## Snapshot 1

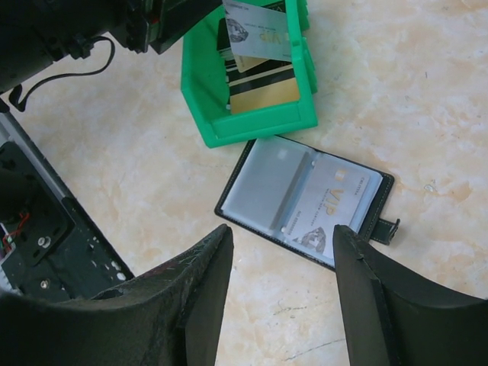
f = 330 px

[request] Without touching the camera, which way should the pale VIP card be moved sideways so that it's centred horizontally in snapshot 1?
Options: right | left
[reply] left
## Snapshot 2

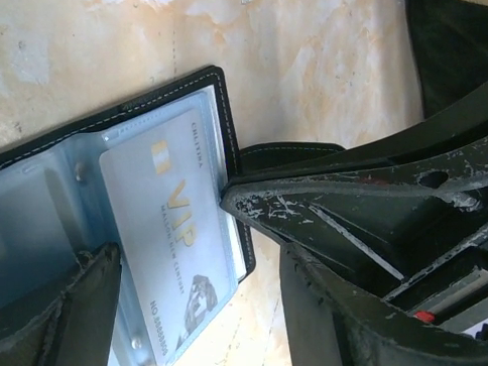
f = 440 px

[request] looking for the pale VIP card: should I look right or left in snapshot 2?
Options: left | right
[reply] left
